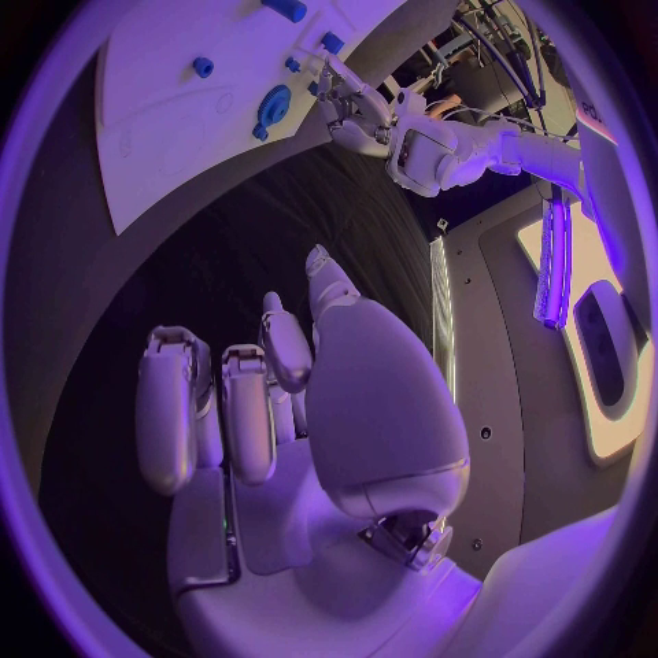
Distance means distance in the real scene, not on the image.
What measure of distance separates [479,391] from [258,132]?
5.951 feet

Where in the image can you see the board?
[165,152]

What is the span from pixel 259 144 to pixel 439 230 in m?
3.332

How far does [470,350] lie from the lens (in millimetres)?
1414

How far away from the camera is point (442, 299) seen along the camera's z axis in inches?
77.77

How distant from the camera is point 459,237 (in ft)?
7.374

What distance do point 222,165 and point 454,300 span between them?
7.642 ft

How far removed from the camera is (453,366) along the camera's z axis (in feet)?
4.873

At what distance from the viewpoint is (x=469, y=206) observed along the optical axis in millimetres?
2103

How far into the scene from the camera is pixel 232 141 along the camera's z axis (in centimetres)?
19.5

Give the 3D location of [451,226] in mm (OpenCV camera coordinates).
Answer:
(2129, -1370, 2479)

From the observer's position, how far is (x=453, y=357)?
60.43 inches

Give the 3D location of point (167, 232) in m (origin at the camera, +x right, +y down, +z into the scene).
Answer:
(-0.247, -0.123, 0.217)

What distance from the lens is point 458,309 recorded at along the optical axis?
1.741 metres

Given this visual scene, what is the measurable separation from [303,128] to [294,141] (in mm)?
40

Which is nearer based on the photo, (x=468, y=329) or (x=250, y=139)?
(x=250, y=139)

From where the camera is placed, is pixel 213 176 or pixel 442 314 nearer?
pixel 213 176
